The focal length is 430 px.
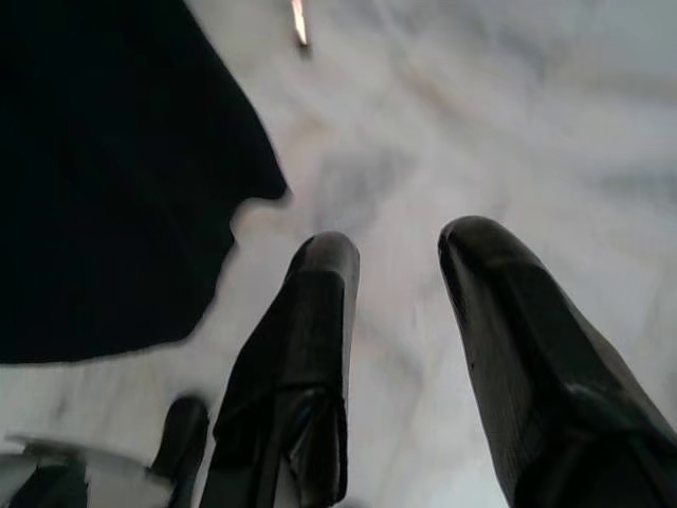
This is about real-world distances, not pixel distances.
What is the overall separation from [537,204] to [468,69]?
1.029ft

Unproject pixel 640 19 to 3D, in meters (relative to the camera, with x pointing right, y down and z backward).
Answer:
(0.621, -0.478, -0.876)

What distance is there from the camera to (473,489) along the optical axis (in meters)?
0.63

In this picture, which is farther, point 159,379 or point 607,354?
point 159,379

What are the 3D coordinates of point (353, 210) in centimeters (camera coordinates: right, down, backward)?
(2.7, -7.6, -79.5)

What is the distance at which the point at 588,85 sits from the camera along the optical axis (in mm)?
841

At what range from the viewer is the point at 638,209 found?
79.1cm

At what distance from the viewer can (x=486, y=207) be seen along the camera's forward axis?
2.586 ft

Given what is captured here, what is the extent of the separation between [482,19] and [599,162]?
38.8cm

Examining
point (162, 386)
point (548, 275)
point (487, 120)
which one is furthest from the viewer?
point (487, 120)

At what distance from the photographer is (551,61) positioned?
85.9 cm

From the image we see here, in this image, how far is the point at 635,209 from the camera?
79.1 cm

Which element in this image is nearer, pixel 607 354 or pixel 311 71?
pixel 607 354

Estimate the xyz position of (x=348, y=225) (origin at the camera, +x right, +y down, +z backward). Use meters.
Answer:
(0.017, -0.046, -0.786)

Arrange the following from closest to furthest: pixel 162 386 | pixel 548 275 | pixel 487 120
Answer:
pixel 548 275 → pixel 162 386 → pixel 487 120

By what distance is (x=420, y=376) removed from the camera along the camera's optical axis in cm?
69.0

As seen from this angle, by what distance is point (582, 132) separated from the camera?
0.82 metres

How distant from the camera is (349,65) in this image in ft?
2.93

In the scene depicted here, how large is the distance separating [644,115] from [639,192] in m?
0.16

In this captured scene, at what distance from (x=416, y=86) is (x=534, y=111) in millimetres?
237

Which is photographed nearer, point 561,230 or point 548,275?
point 548,275

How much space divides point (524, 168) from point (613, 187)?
0.554ft

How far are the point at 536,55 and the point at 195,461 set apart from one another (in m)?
0.96
